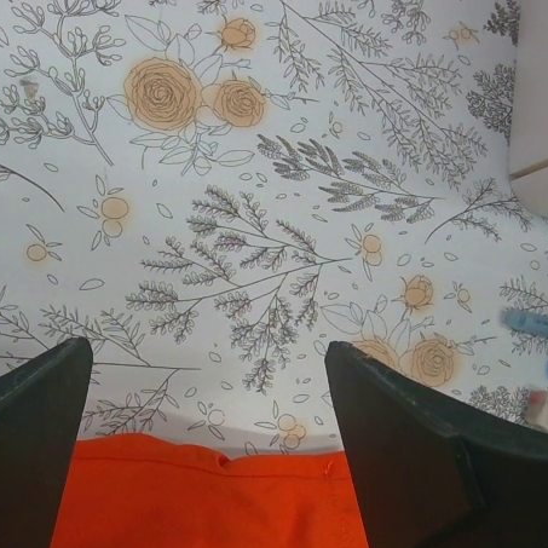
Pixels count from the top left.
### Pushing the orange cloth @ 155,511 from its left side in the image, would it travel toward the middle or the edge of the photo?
the middle

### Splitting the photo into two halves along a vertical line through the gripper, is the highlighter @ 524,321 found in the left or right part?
right

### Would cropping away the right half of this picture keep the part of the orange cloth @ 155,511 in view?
yes

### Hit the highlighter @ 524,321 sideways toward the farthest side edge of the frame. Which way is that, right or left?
left

